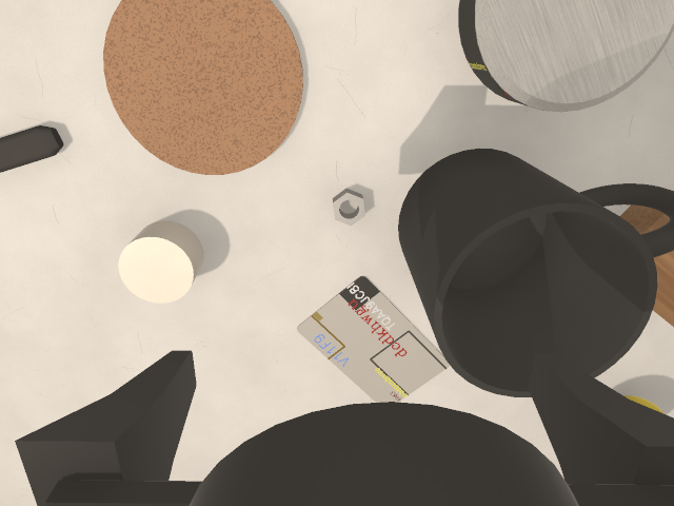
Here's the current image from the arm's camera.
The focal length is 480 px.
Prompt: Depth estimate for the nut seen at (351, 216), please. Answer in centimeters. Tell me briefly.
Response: Maybe 25.3 cm.

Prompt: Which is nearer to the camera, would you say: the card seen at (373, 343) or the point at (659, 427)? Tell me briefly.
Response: The nearer one is the point at (659, 427).

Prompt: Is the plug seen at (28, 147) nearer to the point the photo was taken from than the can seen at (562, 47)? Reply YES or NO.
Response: NO

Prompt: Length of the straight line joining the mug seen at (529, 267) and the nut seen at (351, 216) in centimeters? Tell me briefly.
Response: That's roughly 10.3 cm.

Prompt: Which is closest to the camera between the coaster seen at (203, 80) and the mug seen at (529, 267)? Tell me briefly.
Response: That would be the coaster.

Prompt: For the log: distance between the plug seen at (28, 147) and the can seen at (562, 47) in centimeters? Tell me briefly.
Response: Somewhere around 24.7 cm.

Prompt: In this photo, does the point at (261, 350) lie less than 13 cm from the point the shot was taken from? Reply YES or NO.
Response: NO

